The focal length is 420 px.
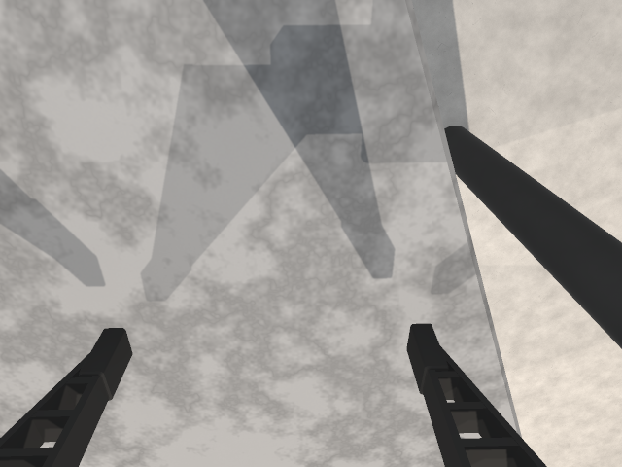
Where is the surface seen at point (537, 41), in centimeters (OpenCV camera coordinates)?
(50.9, -43.1, 93.4)

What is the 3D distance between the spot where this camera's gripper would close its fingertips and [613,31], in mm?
1159

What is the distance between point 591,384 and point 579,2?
49.99 inches

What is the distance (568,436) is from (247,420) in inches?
75.69

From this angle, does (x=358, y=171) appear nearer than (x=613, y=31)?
Yes

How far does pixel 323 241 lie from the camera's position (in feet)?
0.444

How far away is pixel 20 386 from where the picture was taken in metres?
0.162

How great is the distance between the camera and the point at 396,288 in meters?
0.146

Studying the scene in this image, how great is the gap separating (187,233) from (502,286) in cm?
130.1

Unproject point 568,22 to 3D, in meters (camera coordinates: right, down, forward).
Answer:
(0.567, -0.464, 0.918)

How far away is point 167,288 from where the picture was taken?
0.142 meters

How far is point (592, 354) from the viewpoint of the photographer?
1.419m

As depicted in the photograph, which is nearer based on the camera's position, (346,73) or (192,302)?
(346,73)

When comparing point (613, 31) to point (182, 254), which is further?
point (613, 31)

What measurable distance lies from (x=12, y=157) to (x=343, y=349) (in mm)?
124

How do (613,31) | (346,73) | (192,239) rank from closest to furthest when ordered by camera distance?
1. (346,73)
2. (192,239)
3. (613,31)

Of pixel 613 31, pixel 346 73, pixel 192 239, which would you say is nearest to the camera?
pixel 346 73

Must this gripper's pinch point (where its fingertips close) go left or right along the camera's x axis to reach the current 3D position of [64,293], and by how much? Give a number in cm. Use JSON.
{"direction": "left", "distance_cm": 7.0}

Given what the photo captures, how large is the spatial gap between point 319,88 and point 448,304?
8.8 centimetres

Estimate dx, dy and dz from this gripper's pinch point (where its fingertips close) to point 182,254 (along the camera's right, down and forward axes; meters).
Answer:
(-0.029, -0.027, 0.001)

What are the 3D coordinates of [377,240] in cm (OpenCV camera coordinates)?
(2.2, 0.2, 13.6)

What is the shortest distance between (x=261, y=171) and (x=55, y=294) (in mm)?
84

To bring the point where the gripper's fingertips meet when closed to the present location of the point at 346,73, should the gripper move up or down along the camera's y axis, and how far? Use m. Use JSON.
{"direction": "up", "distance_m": 0.077}

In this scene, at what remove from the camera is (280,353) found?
158mm

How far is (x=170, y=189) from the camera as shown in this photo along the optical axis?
125 mm

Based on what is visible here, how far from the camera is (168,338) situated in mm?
153

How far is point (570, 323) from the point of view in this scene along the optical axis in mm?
1346
